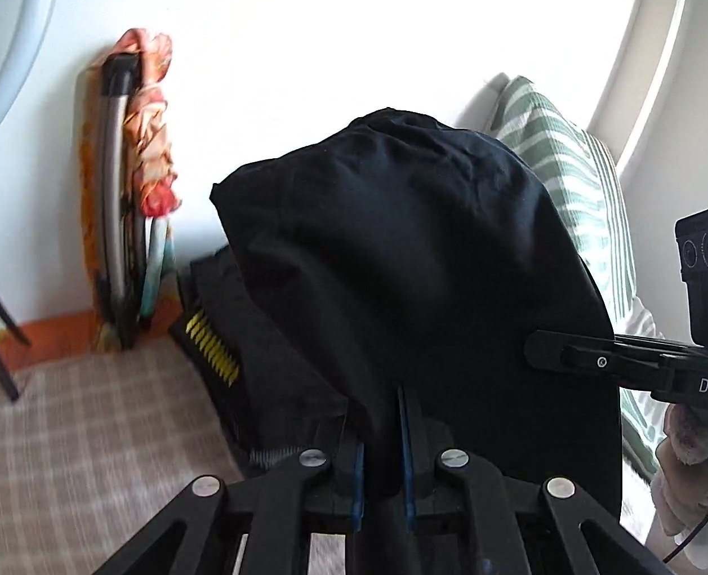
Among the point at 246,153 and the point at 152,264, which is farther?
the point at 246,153

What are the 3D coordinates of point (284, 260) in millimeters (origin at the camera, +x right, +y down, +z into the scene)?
(-24, -10, 120)

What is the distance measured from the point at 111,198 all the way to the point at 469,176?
0.29 metres

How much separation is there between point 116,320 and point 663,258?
53.98 inches

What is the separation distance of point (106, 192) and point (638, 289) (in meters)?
1.32

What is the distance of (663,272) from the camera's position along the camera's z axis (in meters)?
0.79

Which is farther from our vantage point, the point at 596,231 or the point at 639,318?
the point at 639,318

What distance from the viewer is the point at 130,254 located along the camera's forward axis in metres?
0.29

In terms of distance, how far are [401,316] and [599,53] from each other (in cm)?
95.4

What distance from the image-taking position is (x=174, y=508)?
58mm

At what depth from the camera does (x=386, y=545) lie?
9.3cm

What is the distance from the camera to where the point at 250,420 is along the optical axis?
220mm

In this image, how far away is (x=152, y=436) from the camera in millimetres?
259

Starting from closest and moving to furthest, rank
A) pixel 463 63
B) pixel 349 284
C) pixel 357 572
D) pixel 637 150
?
pixel 357 572 < pixel 349 284 < pixel 463 63 < pixel 637 150

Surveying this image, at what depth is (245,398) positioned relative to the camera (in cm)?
22.6

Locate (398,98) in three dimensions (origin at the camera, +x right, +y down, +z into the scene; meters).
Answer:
(0.057, -0.263, 0.427)

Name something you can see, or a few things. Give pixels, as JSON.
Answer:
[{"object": "pants", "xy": [412, 271]}, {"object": "checked bed", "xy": [62, 457]}]

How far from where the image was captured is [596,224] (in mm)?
554
